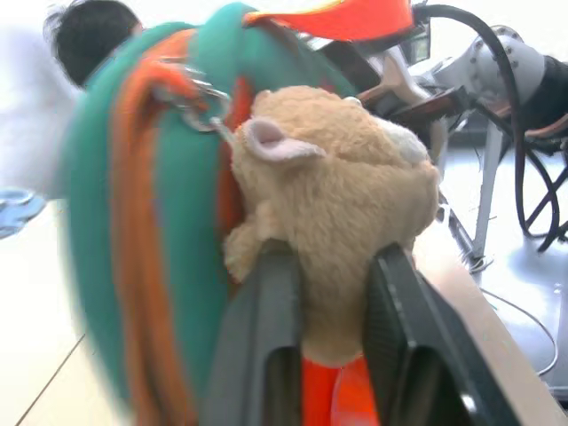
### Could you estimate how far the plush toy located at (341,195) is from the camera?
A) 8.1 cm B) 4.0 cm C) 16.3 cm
A)

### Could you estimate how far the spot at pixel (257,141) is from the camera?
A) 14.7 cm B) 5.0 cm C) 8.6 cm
C)

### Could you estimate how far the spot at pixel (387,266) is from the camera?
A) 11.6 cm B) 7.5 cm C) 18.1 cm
B)

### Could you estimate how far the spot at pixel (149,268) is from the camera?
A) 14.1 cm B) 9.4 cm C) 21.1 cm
B)

